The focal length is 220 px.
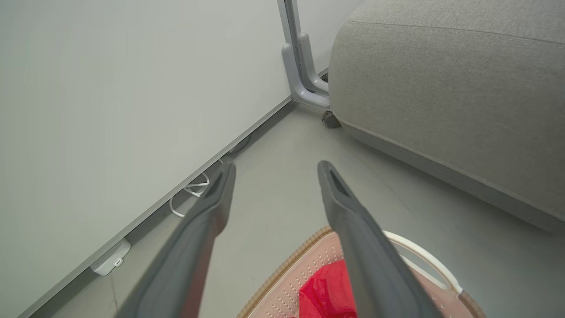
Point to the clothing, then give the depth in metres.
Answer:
(324, 291), 0.333 metres

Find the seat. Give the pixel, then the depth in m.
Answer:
[441,88], 0.310 m

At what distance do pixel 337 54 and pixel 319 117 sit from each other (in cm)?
31.2

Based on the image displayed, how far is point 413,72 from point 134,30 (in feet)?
1.589

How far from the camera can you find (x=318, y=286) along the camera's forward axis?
343mm

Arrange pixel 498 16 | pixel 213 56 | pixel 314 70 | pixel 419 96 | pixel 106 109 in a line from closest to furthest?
pixel 498 16 < pixel 419 96 < pixel 106 109 < pixel 213 56 < pixel 314 70

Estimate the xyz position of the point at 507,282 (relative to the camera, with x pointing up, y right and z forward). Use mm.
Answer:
(-215, 371, 330)

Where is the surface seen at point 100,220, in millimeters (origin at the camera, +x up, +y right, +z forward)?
(-151, -406, 465)

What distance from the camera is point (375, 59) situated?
0.370 m

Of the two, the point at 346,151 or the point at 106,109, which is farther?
the point at 346,151

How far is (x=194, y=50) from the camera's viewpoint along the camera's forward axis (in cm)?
46.4

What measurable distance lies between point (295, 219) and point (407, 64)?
386mm

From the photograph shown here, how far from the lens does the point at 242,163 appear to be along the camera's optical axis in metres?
0.683

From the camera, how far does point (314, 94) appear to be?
71.4 cm

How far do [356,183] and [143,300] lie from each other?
540 millimetres

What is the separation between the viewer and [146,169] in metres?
0.494

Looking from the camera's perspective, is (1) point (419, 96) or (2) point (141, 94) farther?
(2) point (141, 94)

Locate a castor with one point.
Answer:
(332, 121)

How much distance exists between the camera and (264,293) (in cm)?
28.4

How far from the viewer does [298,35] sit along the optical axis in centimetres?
65.2
